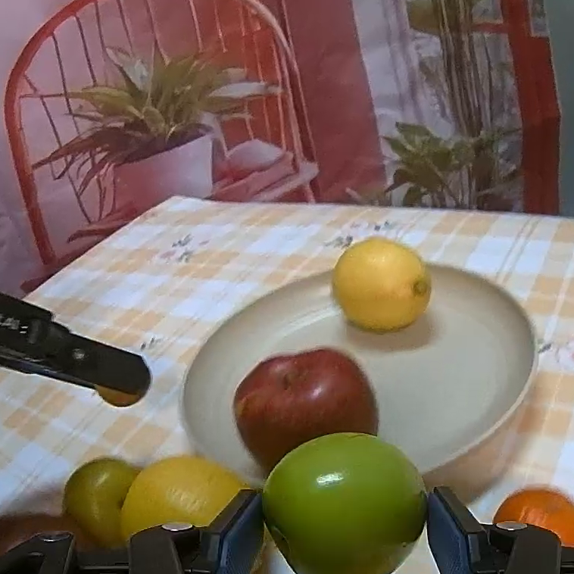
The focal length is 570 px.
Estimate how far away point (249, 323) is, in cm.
36.3
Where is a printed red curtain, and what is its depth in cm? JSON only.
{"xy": [69, 29], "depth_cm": 56.0}
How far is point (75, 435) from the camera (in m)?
0.340
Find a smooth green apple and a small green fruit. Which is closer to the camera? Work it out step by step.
Smooth green apple: pixel (345, 510), depth ≈ 12.8 cm
Small green fruit: pixel (99, 496), depth ≈ 23.3 cm
Depths: 12.8 < 23.3
Closer: smooth green apple
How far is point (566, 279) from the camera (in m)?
0.369
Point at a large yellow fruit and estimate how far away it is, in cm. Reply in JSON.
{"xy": [182, 494], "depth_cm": 21.1}
